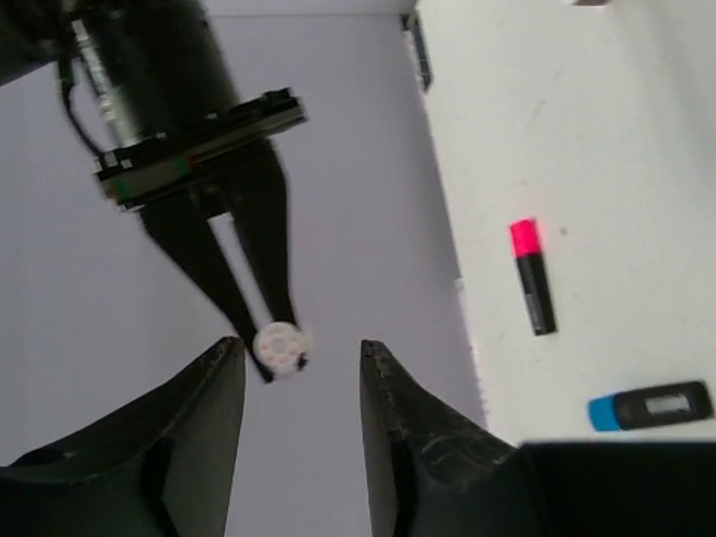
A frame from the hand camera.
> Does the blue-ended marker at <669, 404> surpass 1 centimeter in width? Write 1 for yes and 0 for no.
1
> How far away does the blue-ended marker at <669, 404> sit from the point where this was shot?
roughly 37.0 centimeters
